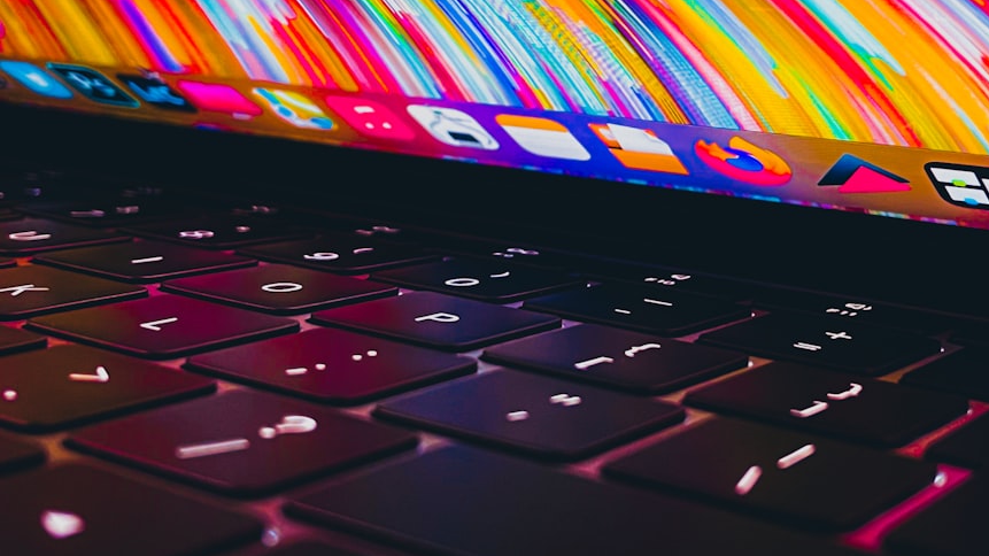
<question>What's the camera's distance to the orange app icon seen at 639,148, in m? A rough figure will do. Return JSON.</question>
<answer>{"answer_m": 0.17}</answer>
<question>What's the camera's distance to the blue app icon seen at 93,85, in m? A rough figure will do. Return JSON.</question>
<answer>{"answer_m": 0.22}</answer>
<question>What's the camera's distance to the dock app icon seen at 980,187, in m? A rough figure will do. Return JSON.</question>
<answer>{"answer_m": 0.15}</answer>
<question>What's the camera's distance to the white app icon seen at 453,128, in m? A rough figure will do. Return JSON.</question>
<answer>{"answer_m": 0.19}</answer>
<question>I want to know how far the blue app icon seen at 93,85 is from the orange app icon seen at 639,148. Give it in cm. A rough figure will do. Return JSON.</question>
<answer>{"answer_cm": 9}</answer>
